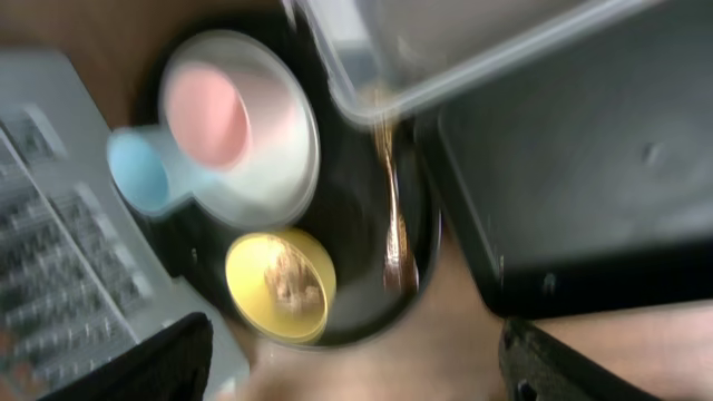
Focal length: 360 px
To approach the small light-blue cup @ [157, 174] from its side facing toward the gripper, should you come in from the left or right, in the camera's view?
Right.
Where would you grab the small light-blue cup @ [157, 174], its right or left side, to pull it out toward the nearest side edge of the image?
Left.
